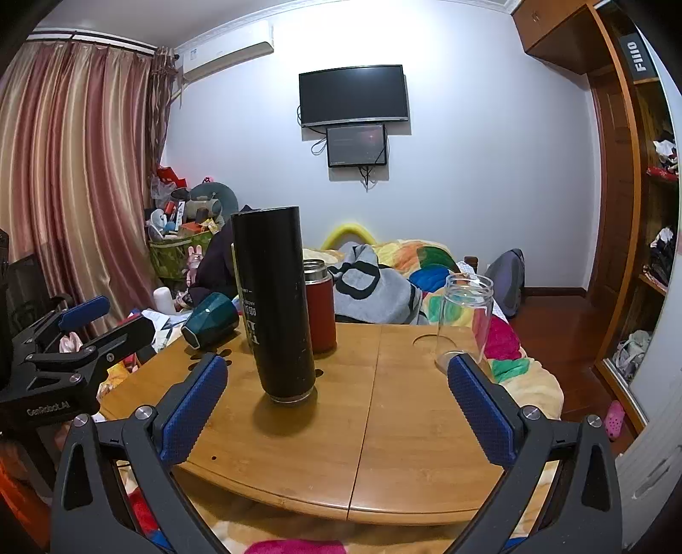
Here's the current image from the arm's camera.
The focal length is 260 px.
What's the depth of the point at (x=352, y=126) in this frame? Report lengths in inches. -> 61
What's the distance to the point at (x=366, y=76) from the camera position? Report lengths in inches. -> 55
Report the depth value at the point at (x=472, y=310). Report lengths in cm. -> 27
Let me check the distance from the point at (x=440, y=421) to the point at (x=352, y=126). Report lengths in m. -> 1.78
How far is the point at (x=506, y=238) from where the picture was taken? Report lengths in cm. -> 167
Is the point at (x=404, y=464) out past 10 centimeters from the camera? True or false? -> true
